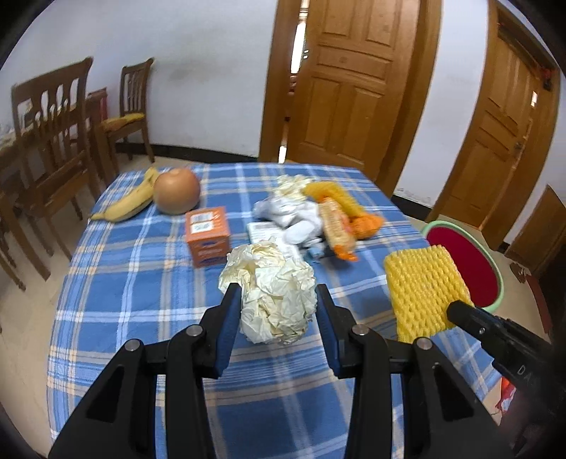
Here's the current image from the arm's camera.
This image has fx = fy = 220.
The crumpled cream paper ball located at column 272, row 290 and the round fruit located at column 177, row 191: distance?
Going straight from the crumpled cream paper ball located at column 272, row 290 to the round fruit located at column 177, row 191 covers 22 cm.
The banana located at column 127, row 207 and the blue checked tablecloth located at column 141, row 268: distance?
Going straight from the banana located at column 127, row 207 to the blue checked tablecloth located at column 141, row 268 covers 11 cm.
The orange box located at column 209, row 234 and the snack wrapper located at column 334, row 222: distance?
Going straight from the orange box located at column 209, row 234 to the snack wrapper located at column 334, row 222 covers 14 cm.
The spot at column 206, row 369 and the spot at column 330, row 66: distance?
Going straight from the spot at column 206, row 369 to the spot at column 330, row 66 covers 172 cm.
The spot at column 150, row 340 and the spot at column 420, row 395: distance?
Going straight from the spot at column 150, row 340 to the spot at column 420, row 395 covers 21 cm.
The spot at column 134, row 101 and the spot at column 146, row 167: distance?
Going straight from the spot at column 134, row 101 to the spot at column 146, row 167 covers 60 cm.
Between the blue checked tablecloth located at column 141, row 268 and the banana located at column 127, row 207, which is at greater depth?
Of the blue checked tablecloth located at column 141, row 268 and the banana located at column 127, row 207, the one with the larger depth is the banana.
